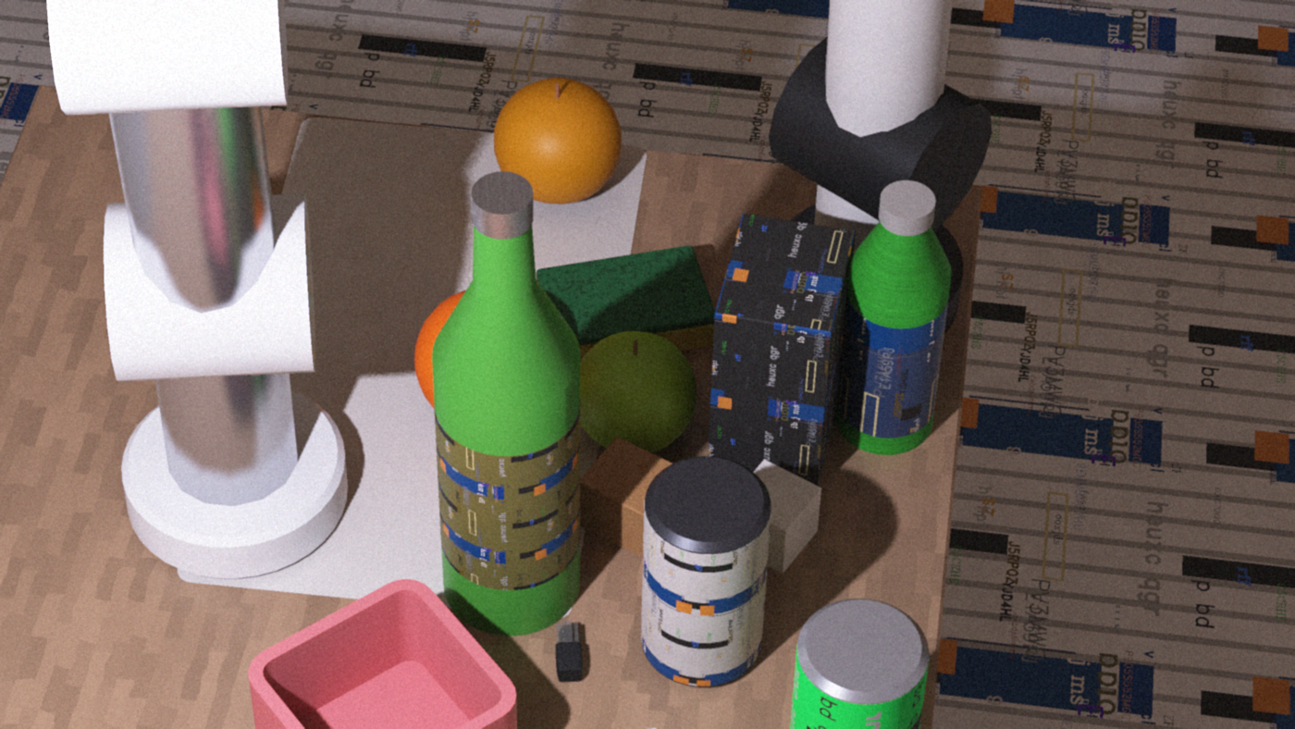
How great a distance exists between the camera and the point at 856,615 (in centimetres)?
156.8

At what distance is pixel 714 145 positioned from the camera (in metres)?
3.058

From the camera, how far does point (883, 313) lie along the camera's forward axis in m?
1.718

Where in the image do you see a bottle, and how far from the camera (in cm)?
[894,326], 172.3 cm

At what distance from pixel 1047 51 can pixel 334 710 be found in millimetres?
1675

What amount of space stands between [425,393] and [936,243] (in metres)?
0.307

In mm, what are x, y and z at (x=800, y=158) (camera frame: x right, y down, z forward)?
(87, -117, 1780)

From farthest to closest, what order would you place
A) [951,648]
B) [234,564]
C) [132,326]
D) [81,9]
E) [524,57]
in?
1. [524,57]
2. [951,648]
3. [234,564]
4. [132,326]
5. [81,9]

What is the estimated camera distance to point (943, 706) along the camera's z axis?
2.600 metres

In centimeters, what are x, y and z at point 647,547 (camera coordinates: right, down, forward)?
(0.0, 9.6, 163.0)

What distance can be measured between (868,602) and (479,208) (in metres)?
0.282

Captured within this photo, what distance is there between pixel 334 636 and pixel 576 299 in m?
0.304

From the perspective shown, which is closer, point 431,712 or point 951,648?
point 431,712

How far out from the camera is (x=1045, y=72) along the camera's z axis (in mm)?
3138

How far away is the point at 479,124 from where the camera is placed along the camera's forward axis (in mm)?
3073

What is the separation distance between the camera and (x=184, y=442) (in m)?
1.693

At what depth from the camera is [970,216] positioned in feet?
6.356

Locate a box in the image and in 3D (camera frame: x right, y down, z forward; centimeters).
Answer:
(779,344), at (7.2, -1.1, 170.1)

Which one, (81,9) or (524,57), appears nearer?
(81,9)
